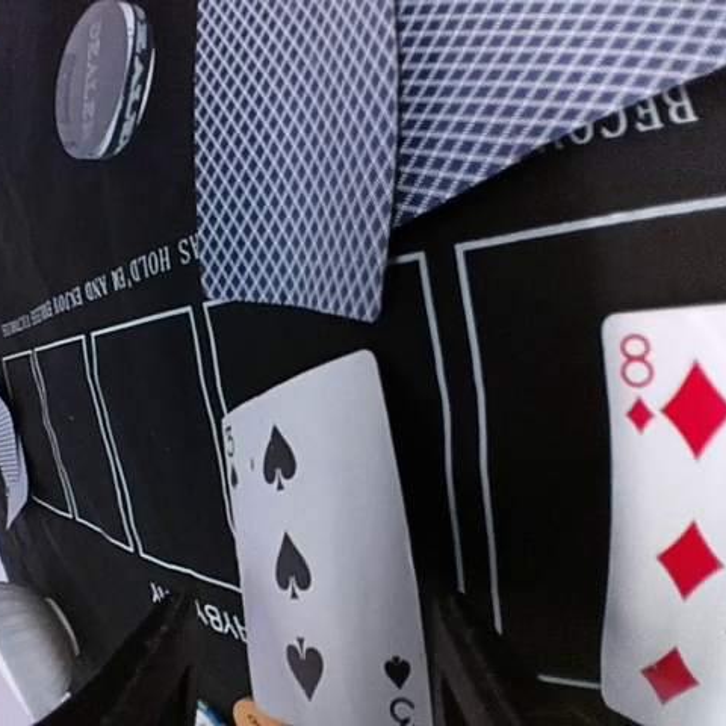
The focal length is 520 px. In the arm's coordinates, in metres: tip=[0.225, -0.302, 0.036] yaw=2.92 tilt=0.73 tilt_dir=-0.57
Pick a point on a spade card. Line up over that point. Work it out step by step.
Spade card: at (325, 561)
Where the gripper would land: (350, 590)
Offset right in the picture ≈ -0.008 m
Offset up in the picture ≈ 0.004 m
Picture right, in the arm's axes = (cos(yaw), sin(yaw)) = (cos(2.92), sin(2.92)) = (-0.976, 0.220)
Picture up, in the arm's axes = (-sin(yaw), cos(yaw)) = (-0.220, -0.976)
Move = offset right * picture right + offset up * picture up = -0.008 * (-0.976, 0.220) + 0.004 * (-0.220, -0.976) = (0.007, -0.006) m
Target = tip + move = (0.225, -0.302) + (0.007, -0.006) = (0.232, -0.308) m
Length of the move = sqrt(0.007^2 + (-0.006)^2) = 0.009 m
Lined up before moving (within 0.02 m)? 0.009 < 0.02, so yes
